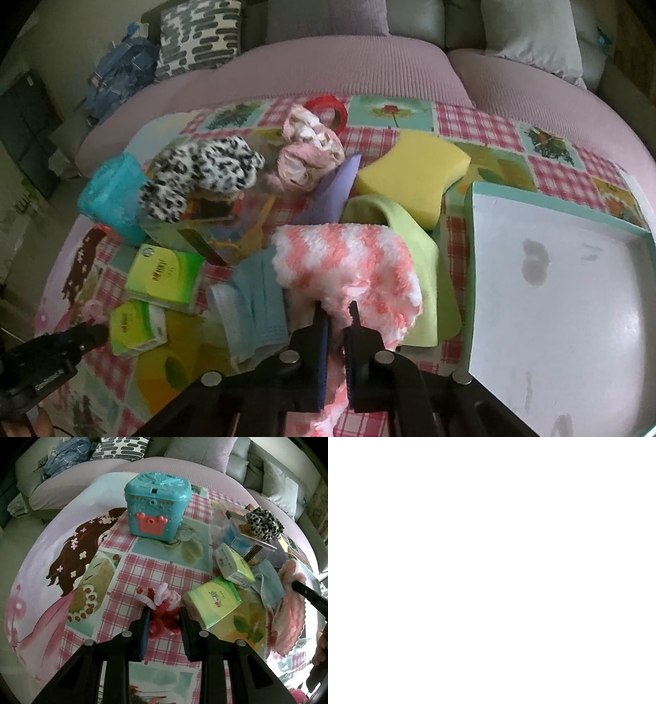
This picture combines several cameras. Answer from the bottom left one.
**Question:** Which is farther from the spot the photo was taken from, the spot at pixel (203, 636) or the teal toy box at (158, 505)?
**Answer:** The teal toy box at (158, 505)

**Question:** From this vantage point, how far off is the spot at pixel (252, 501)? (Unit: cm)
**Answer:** About 39.4 centimetres

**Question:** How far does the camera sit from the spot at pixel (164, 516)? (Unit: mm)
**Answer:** About 142 millimetres

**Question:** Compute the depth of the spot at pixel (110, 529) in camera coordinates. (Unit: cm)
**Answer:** About 18.6 centimetres

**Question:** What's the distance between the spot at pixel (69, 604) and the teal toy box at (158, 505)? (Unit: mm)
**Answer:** About 162 millimetres

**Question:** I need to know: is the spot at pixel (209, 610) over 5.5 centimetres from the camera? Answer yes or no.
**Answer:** Yes

